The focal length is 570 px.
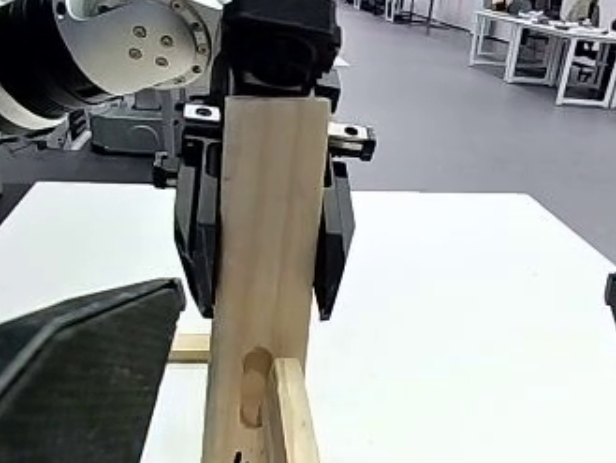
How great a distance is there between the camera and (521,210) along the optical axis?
0.760 m

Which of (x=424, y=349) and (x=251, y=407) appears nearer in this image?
(x=251, y=407)

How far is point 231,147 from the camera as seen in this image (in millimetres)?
206

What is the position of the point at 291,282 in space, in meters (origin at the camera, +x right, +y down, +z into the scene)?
(-0.006, 0.019, 0.213)

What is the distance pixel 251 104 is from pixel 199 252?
0.055 m

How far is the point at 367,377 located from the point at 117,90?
271 mm

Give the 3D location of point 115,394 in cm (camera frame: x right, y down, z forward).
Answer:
(-2.7, 2.3, 8.2)

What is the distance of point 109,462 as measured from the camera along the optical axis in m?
0.080

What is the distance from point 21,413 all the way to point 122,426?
2.2 centimetres

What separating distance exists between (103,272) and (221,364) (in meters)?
0.417

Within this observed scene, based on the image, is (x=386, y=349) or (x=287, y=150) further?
(x=386, y=349)

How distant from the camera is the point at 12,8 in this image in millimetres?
315

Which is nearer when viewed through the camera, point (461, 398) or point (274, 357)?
point (274, 357)

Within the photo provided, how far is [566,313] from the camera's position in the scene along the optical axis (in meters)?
0.523

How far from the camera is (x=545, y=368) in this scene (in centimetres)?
44.8

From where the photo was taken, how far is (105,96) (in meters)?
0.323

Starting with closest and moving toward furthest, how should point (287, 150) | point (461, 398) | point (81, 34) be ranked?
point (287, 150) → point (81, 34) → point (461, 398)

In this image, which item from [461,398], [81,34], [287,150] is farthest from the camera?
[461,398]

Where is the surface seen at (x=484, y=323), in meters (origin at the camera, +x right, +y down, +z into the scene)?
(0.164, 0.086, 0.511)

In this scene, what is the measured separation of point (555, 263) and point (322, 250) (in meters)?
0.492

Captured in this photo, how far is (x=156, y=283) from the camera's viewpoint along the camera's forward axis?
0.319 ft

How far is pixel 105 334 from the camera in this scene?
0.262ft
